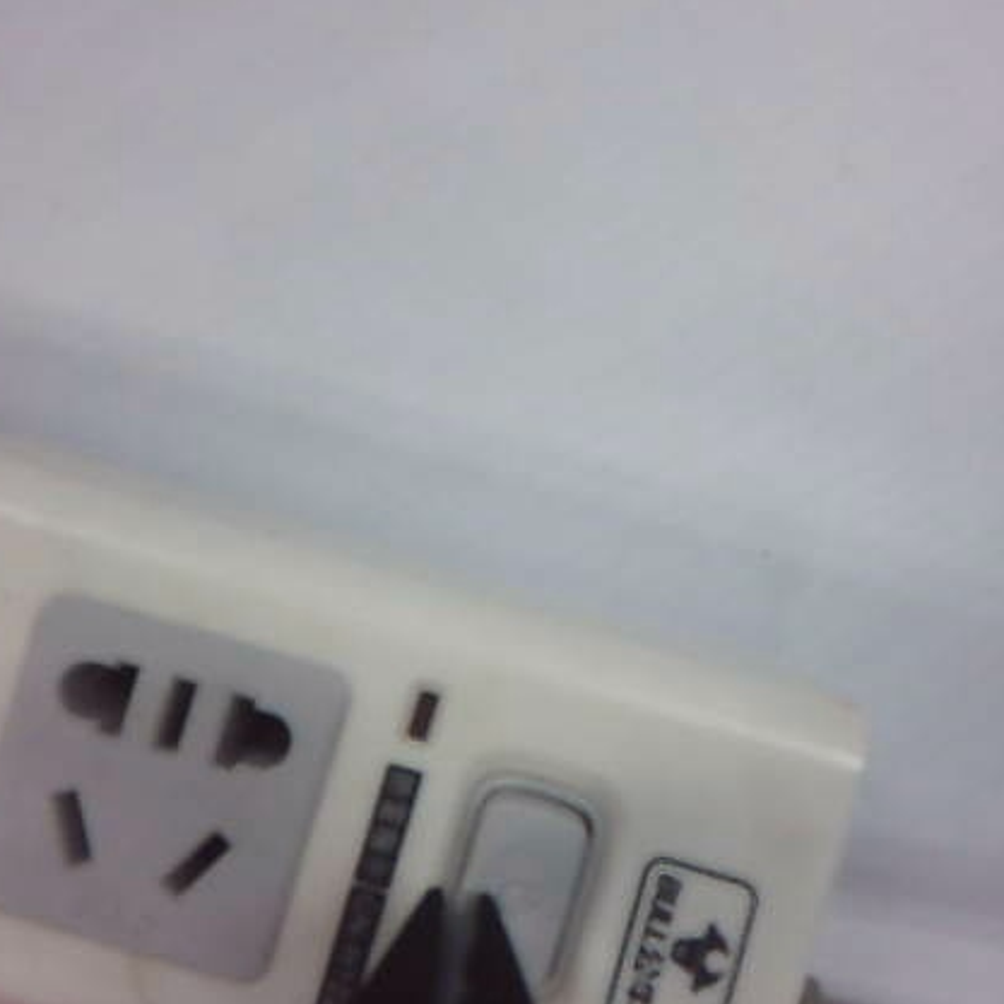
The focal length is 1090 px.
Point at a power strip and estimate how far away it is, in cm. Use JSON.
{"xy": [136, 759], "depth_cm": 11.5}
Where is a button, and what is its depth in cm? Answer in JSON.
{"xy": [530, 839], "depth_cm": 11.5}
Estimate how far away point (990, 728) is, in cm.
15.2
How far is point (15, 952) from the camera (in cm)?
11.6
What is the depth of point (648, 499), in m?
0.15
